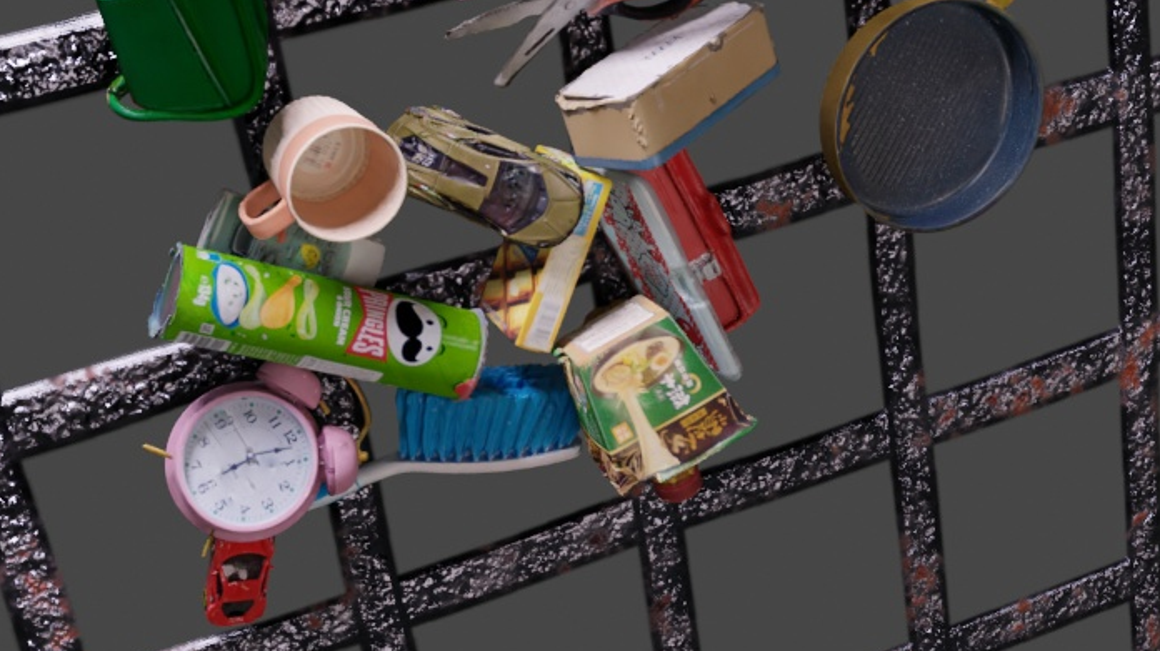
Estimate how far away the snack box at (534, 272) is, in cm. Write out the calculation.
Edges: (576, 162), (509, 340)
Actual size across the view ≈ 14.4 cm
Apparent size = sqrt((576 - 509)^2 + (340 - 162)^2) = 190 px
Focal length ≈ 1530 px
Depth = focal length * actual size / apparent size = 1530 * 14.4 / 190 = 116.0 cm
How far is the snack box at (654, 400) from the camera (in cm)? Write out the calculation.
Edges: (573, 334), (696, 491)
Actual size across the view ≈ 14.9 cm
Apparent size = sqrt((696 - 573)^2 + (491 - 334)^2) = 199 px
Depth = focal length * actual size / apparent size = 1530 * 14.9 / 199 = 114.6 cm
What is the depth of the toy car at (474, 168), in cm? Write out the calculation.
Edges: (387, 131), (580, 216)
Actual size across the view ≈ 15.4 cm
Apparent size = sqrt((580 - 387)^2 + (216 - 131)^2) = 211 px
Depth = focal length * actual size / apparent size = 1530 * 15.4 / 211 = 111.7 cm
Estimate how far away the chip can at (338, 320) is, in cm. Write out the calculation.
Edges: (158, 290), (484, 363)
Actual size across the view ≈ 24.0 cm
Apparent size = sqrt((484 - 158)^2 + (363 - 290)^2) = 334 px
Depth = focal length * actual size / apparent size = 1530 * 24.0 / 334 = 109.9 cm
